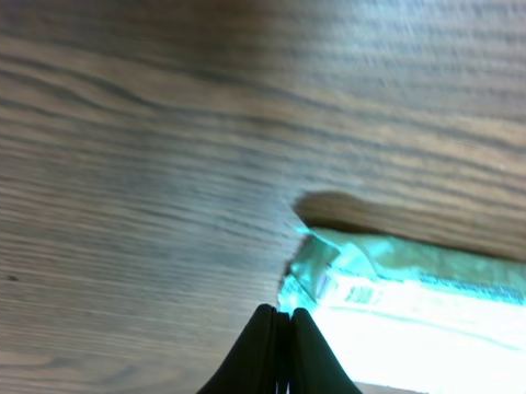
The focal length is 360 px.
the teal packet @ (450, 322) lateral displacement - right: 7 cm
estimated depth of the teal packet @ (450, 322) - 14 cm
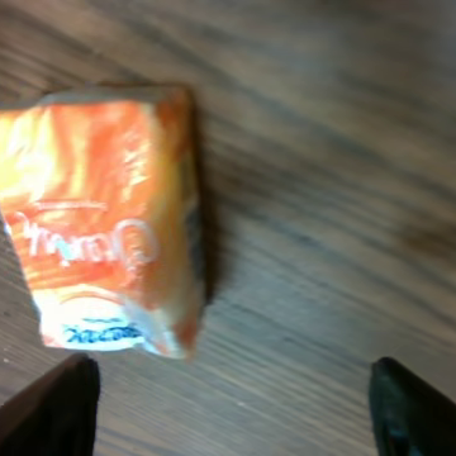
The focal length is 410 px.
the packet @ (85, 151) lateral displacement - left: 4 cm
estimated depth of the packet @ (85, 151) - 9 cm
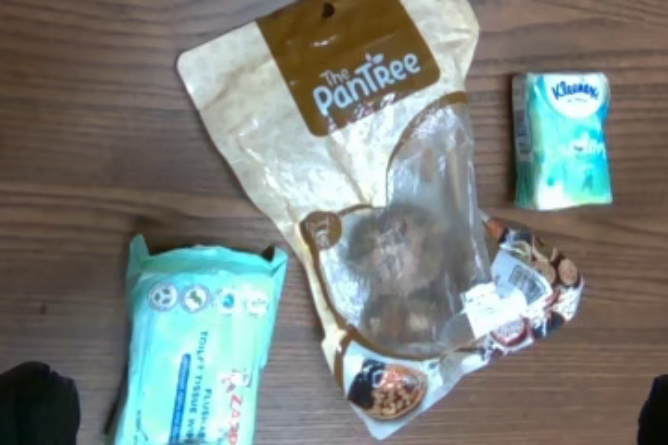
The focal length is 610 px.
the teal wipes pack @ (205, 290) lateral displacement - left: 7 cm
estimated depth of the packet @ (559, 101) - 32 cm
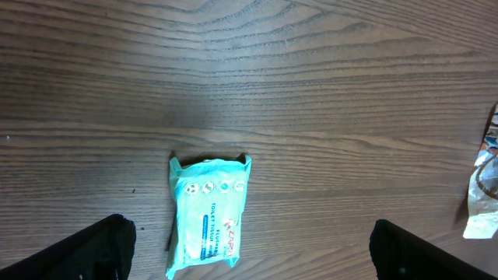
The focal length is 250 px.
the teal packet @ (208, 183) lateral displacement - left: 4 cm
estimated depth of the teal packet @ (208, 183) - 23 cm
